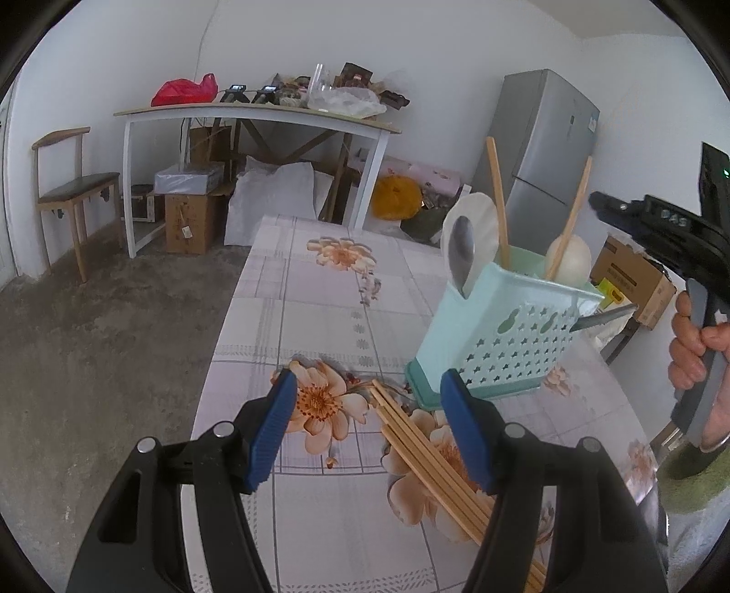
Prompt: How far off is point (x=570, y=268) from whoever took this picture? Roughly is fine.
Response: I'd say 20 centimetres.

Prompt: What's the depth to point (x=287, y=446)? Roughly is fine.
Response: It's roughly 17 centimetres from the lens.

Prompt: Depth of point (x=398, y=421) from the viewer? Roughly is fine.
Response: Point (x=398, y=421) sits about 21 centimetres away.

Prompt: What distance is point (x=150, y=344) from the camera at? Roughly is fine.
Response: The depth is 68 centimetres.

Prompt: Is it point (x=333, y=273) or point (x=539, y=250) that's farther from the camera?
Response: Point (x=539, y=250), by depth.

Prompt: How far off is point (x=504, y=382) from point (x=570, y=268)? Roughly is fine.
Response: Somewhere around 13 centimetres.

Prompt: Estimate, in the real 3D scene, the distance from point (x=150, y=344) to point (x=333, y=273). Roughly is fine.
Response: ~72 centimetres

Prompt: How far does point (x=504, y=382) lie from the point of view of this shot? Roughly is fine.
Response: 24 centimetres, roughly.

